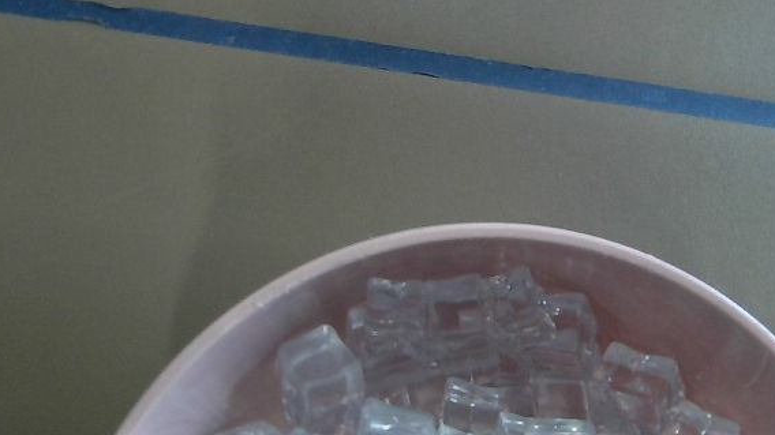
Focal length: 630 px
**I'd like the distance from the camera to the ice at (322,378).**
Roughly 19.8 centimetres from the viewpoint.

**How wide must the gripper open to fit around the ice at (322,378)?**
2.6 centimetres wide.

